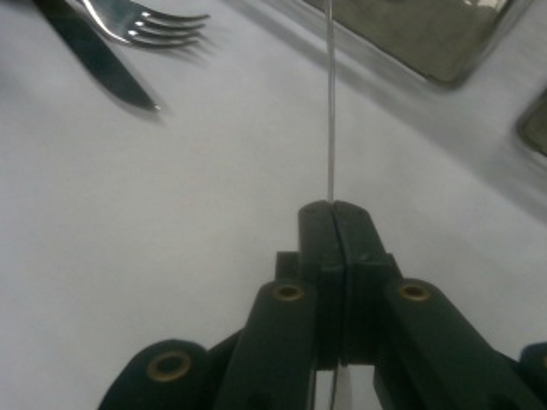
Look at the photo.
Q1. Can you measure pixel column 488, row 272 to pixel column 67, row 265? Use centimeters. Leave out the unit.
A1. 16.9

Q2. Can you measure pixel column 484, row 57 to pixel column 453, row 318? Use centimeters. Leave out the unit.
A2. 15.5

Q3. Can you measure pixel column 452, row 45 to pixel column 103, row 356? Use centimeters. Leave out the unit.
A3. 19.7

